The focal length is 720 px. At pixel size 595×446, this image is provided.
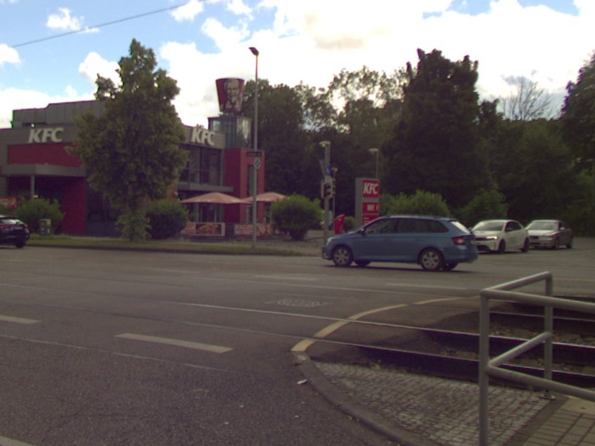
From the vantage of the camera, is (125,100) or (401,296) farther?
(125,100)

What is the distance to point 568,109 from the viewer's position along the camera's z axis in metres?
74.2

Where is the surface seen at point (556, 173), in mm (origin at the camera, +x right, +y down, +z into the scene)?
(22248, -4283, 67368)

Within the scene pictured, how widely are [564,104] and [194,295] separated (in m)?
71.5

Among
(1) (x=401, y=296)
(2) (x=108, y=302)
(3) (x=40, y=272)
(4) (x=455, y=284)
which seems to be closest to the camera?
(2) (x=108, y=302)

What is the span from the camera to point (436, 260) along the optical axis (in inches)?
769

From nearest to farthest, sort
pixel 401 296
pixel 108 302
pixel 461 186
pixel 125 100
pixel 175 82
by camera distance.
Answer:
pixel 108 302
pixel 401 296
pixel 125 100
pixel 175 82
pixel 461 186

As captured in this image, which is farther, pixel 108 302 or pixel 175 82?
pixel 175 82

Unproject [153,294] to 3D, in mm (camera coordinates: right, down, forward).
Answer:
(-2420, 1175, 11970)

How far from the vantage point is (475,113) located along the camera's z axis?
181 ft

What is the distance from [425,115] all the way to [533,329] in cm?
4450

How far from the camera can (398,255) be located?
19.9 m

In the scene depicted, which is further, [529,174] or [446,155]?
[529,174]

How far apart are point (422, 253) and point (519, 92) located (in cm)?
6677

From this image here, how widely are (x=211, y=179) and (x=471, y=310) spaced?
47.4 meters

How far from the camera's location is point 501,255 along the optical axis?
1890 centimetres

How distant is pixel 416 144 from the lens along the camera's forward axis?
57321 mm

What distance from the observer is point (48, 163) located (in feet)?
170

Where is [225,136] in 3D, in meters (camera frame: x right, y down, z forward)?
(-5.74, -6.58, 56.32)

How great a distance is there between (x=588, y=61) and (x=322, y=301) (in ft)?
187

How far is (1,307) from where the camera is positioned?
10.2 m

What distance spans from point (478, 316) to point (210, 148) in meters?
46.1

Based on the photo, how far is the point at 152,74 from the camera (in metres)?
34.0
